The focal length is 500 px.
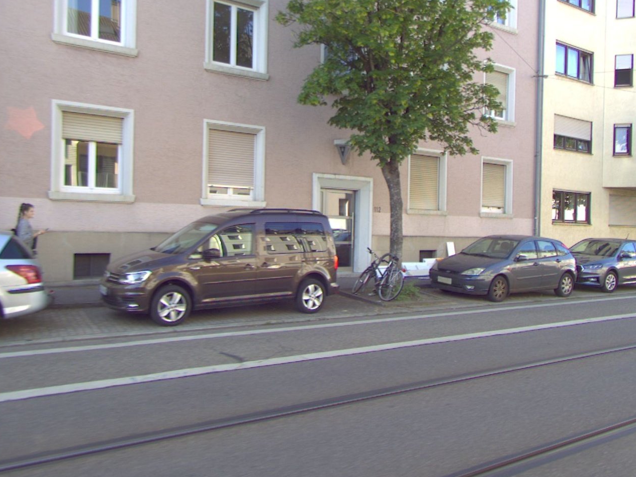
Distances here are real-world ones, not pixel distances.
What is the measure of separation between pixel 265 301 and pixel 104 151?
6208mm

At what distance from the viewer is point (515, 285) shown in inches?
479

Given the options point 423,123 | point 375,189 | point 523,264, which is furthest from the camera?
point 375,189

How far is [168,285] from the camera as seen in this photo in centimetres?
764

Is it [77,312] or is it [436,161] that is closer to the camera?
[77,312]

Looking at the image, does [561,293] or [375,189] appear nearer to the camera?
[561,293]

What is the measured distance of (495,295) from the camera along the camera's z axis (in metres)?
11.8

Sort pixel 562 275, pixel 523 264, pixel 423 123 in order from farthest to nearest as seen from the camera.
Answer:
pixel 562 275
pixel 523 264
pixel 423 123

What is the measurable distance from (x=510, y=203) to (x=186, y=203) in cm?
1195

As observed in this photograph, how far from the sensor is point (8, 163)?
9466 millimetres

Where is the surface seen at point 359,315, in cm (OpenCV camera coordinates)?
(73, 133, 894)

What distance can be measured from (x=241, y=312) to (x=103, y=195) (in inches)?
168

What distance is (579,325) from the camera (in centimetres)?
819

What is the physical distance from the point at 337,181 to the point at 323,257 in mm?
5025

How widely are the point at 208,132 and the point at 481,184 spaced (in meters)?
10.1

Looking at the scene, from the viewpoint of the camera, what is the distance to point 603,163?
21071 mm

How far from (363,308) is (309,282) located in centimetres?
118

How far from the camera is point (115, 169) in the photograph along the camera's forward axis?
10800mm

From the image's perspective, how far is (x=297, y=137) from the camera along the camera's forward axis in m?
13.2

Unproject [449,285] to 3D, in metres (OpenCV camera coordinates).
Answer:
(3.06, 1.05, 11.86)

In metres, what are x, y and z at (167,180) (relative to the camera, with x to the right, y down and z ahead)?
(-3.50, -1.28, 11.23)

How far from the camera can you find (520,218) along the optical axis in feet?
60.7

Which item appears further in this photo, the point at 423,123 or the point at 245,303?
the point at 423,123
